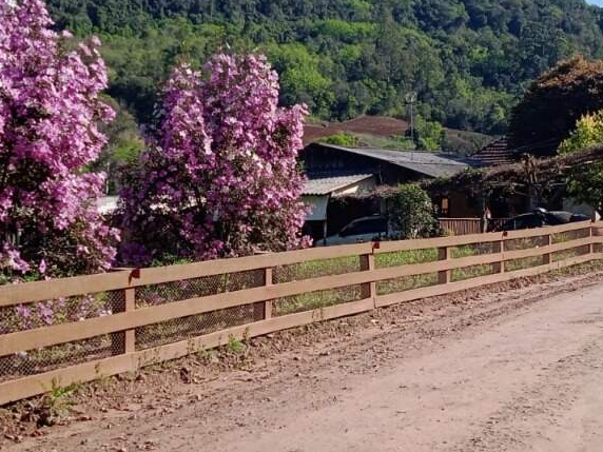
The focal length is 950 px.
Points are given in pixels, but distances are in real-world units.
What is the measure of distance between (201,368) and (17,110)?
3098 millimetres

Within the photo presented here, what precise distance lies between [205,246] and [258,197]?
0.98 m

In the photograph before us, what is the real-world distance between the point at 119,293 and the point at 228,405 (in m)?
1.60

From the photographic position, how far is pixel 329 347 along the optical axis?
11.1 metres

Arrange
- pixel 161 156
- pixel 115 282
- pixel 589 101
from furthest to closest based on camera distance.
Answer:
1. pixel 589 101
2. pixel 161 156
3. pixel 115 282

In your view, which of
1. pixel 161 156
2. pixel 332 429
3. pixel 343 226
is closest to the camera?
pixel 332 429

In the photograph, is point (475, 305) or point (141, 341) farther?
point (475, 305)

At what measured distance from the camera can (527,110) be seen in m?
53.5

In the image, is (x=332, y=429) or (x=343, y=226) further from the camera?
(x=343, y=226)

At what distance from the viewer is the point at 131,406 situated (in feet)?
26.7

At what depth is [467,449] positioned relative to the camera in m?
6.50

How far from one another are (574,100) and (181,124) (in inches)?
1660

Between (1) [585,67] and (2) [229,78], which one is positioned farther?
(1) [585,67]

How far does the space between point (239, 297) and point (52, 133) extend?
116 inches

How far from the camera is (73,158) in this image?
9.33 metres

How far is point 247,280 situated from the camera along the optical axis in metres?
11.2

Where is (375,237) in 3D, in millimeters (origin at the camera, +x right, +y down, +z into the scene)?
(2695, 425, 34405)

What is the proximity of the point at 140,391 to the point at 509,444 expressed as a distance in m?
3.52

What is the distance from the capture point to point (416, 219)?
1258 inches

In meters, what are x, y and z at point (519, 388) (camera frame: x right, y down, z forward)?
(1.94, 1.45, 8.44)

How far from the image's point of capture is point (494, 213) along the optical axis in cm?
4380

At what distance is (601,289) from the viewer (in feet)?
56.5

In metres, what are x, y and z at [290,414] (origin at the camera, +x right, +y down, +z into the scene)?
(-0.09, 1.52, 7.66)
